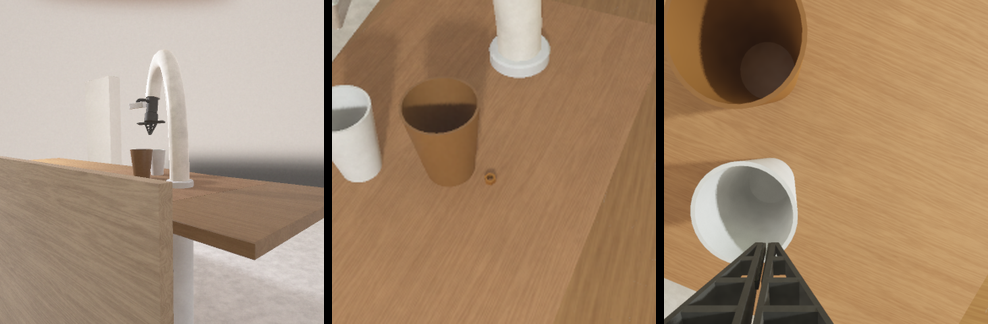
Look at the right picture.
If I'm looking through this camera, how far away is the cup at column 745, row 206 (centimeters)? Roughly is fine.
24
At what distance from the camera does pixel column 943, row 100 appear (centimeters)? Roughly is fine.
27
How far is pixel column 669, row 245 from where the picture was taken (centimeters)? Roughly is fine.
28
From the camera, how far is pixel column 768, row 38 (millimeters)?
244
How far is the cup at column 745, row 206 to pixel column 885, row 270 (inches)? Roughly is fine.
7
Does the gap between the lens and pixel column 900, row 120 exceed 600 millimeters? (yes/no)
no
